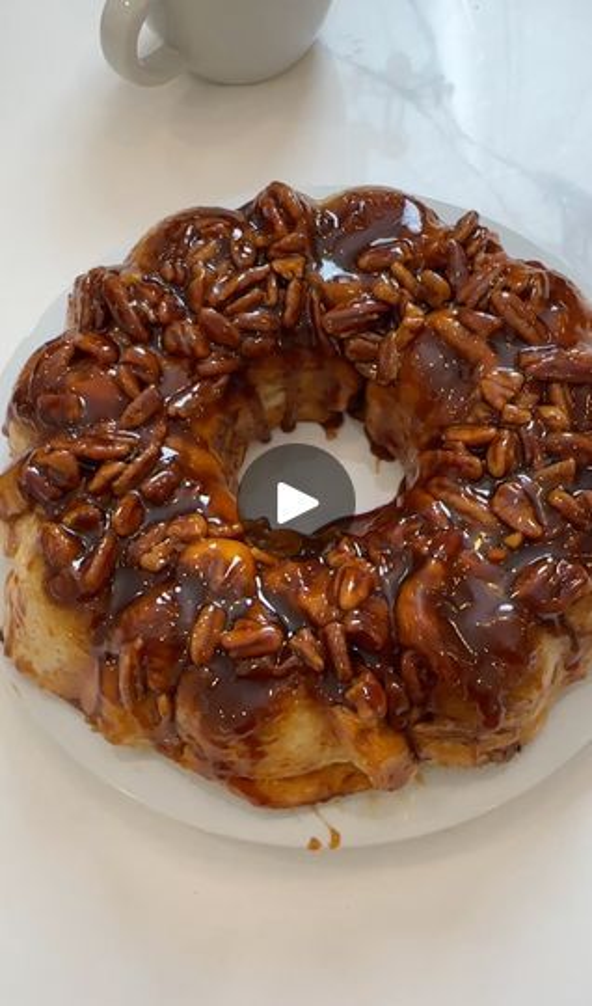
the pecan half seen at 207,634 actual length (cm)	2.7
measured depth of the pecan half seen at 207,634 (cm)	78.1
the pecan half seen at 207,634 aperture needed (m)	0.011
